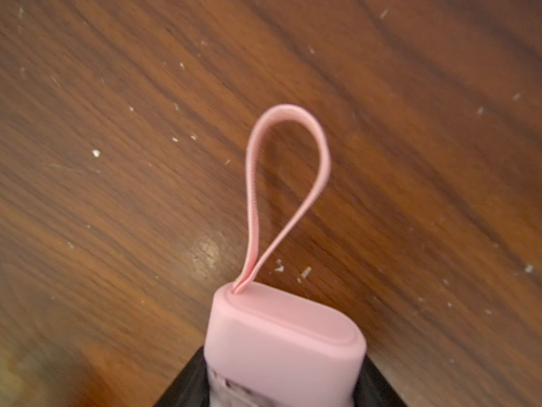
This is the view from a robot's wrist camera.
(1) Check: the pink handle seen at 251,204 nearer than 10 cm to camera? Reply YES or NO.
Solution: YES
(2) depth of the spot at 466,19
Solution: 6.9 cm
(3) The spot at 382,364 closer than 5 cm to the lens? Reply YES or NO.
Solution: NO
